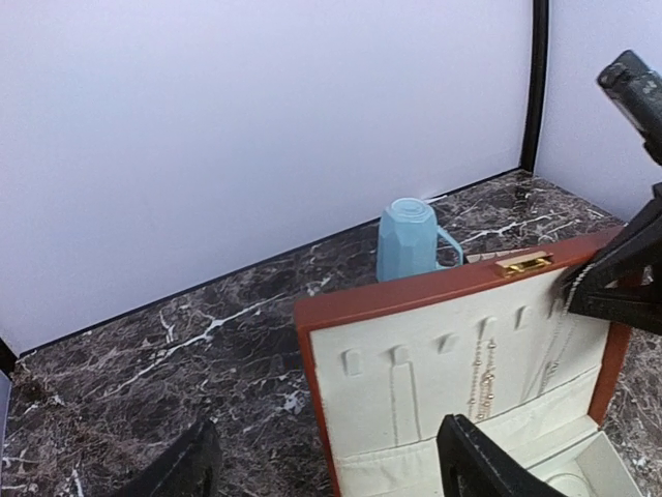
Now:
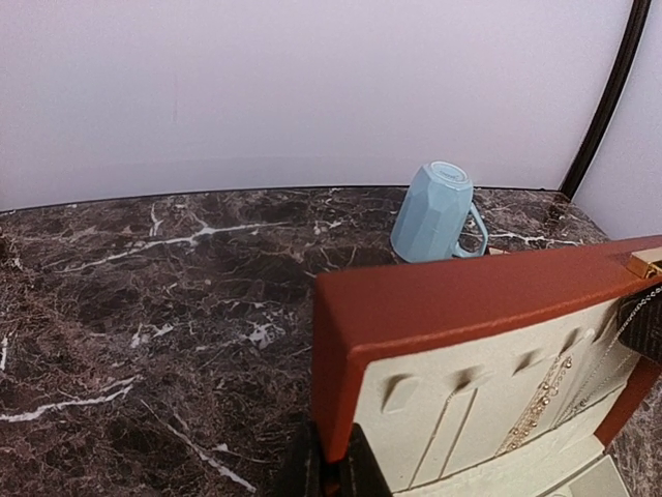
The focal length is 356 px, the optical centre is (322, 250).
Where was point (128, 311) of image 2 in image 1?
[174, 416]
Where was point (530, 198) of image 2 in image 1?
[493, 187]
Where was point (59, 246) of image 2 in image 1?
[90, 375]
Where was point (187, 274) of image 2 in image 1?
[213, 369]
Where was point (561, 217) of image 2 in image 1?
[527, 195]
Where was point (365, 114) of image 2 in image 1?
[320, 170]
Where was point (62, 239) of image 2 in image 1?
[90, 367]
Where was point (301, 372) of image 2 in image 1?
hidden
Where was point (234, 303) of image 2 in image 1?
[261, 382]
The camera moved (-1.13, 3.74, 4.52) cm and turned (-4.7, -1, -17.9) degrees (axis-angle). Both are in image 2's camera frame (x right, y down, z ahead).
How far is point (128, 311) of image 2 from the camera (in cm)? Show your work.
In image 1: (174, 416)
Lens distortion: too large to triangulate
Depth ≈ 30.8 cm
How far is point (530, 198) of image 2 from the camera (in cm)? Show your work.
In image 1: (493, 187)
Lens distortion: too large to triangulate
Depth ≈ 62.2 cm
